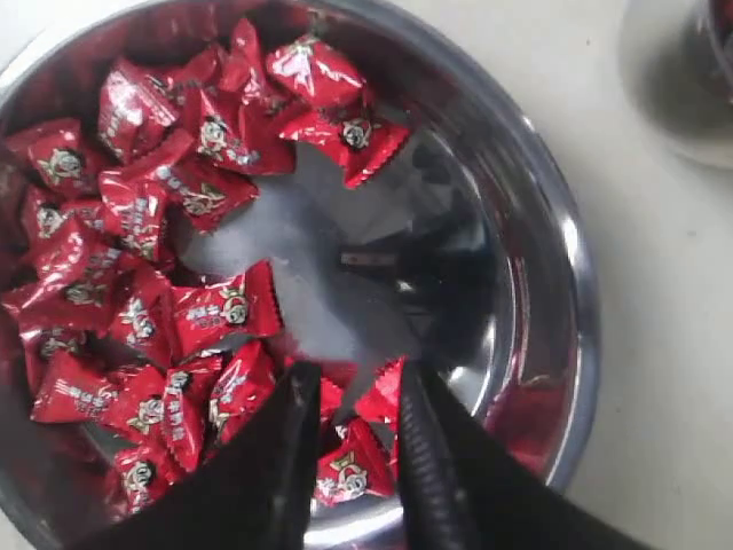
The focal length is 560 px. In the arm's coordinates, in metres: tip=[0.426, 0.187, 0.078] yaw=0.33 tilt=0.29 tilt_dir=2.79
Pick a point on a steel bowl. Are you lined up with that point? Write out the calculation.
Steel bowl: at (502, 315)
Where the gripper would land: (416, 295)
Error right in the picture ≈ 0.032 m
Error up in the picture ≈ -0.006 m
Picture right, in the arm's axes = (cos(yaw), sin(yaw)) = (cos(0.33), sin(0.33)) = (0.946, 0.324)
Picture up, in the arm's axes = (-sin(yaw), cos(yaw)) = (-0.324, 0.946)
Move = error right · picture right + error up · picture up = 0.032 · (0.946, 0.324) + (-0.006) · (-0.324, 0.946) = (0.032, 0.005) m
Goal = tip + move = (0.426, 0.187) + (0.032, 0.005) = (0.458, 0.192) m
Distance to move = √(0.032² + 0.005²) = 0.032 m
Lined up (within 0.02 m)? 0.032 ≥ 0.02, so no
